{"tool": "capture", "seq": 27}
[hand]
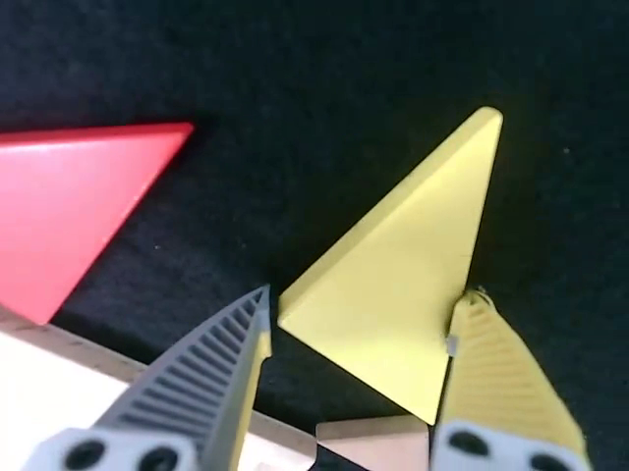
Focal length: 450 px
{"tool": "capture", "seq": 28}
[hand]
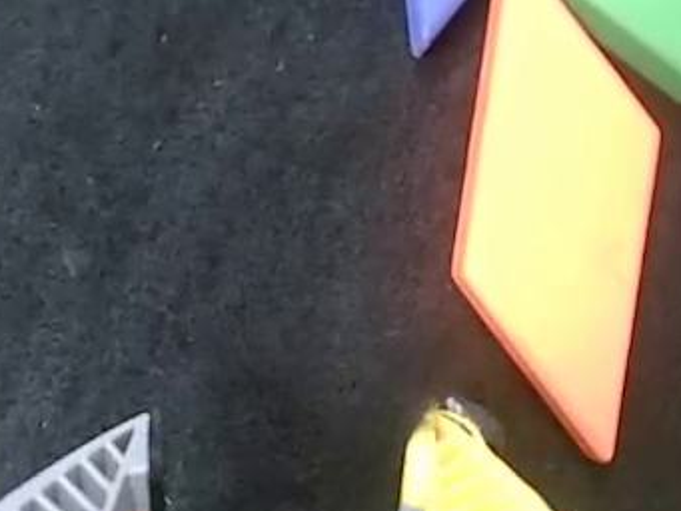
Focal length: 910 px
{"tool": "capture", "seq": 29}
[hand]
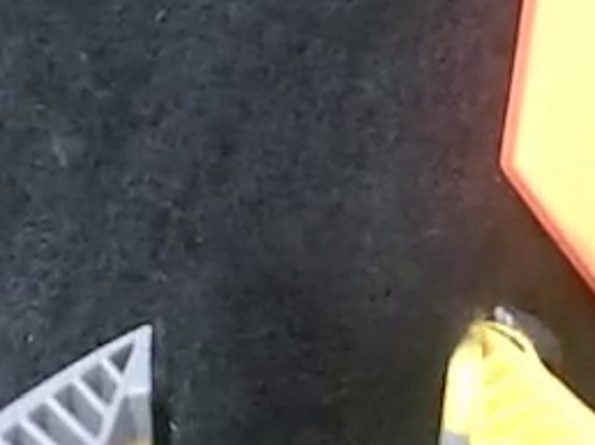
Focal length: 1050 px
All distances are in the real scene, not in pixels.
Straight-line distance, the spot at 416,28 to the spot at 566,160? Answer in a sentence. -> A string stretched from the spot at 416,28 to the spot at 566,160 would measure 26 mm.
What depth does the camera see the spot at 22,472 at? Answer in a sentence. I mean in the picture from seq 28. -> The depth of the spot at 22,472 is 132 mm.
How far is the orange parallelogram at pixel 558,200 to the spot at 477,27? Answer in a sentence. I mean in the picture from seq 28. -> The spot at 477,27 lies at a distance from the orange parallelogram at pixel 558,200 of about 29 mm.
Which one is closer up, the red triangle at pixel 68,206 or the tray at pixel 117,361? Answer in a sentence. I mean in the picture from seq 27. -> Of the red triangle at pixel 68,206 and the tray at pixel 117,361, nearest the camera position is the red triangle.
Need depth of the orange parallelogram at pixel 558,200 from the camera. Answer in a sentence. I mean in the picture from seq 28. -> The distance between the camera and the orange parallelogram at pixel 558,200 comes out to 135 mm.
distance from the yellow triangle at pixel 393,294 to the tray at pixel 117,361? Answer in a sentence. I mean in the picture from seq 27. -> The Euclidean distance from the yellow triangle at pixel 393,294 to the tray at pixel 117,361 measures 85 mm.
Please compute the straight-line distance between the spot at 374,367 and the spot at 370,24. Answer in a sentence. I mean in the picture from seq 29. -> Between the spot at 374,367 and the spot at 370,24, the distance is 45 mm.
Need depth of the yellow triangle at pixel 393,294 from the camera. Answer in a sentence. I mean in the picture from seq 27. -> Looking through the camera, the yellow triangle at pixel 393,294 is about 123 mm away.
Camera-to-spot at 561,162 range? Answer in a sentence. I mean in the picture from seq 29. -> The spot at 561,162 has a depth from the camera of 131 mm.
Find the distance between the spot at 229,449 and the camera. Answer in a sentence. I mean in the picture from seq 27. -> Measured from the camera, the spot at 229,449 is 84 mm away.
